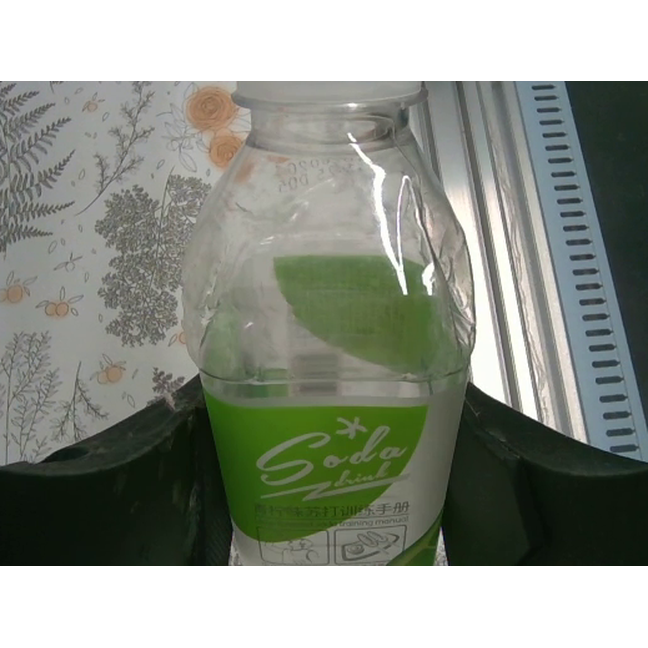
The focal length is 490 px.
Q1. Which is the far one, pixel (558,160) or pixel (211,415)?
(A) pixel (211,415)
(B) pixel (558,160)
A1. (B)

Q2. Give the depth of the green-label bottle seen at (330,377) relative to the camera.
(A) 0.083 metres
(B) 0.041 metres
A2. (A)

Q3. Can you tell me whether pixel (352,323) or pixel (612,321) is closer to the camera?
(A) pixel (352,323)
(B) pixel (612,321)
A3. (A)

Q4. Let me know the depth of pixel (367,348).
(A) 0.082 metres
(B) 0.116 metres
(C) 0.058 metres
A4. (A)

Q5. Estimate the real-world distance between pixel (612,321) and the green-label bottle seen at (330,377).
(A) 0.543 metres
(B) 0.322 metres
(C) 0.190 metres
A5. (B)

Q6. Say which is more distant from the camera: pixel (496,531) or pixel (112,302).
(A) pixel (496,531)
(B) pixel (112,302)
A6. (B)

